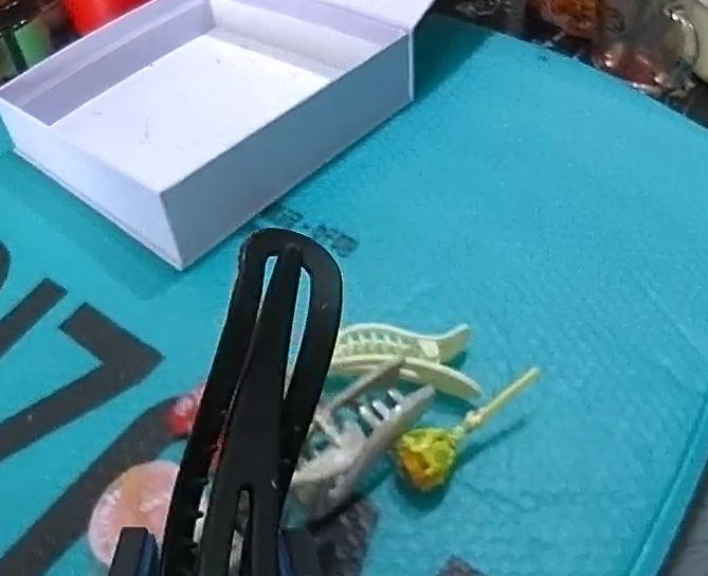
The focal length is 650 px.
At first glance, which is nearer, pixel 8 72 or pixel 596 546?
pixel 596 546

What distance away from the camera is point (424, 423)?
0.979ft

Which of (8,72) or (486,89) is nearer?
(486,89)

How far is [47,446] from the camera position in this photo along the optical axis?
293 millimetres

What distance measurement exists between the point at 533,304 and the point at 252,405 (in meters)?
0.257

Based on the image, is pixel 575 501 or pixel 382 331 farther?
pixel 382 331

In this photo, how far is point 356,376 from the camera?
0.311m

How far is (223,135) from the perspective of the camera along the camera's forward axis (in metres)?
0.448

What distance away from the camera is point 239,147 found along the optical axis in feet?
1.166

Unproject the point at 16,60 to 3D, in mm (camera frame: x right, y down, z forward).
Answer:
(-314, -233, 548)

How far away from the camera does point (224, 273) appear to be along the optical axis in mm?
364

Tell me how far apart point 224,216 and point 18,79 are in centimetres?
22.3

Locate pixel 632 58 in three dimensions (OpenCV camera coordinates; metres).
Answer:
(0.231, -0.187, 0.473)

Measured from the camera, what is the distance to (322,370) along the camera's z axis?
11.7 centimetres

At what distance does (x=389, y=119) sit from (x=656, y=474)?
0.967 feet

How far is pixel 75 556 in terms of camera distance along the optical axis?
0.836 feet

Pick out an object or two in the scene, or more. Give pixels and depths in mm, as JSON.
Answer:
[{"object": "long black hair clip", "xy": [243, 501], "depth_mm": 108}, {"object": "yellow-green hairpin", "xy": [438, 449], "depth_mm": 267}]

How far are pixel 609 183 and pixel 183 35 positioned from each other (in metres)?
0.374
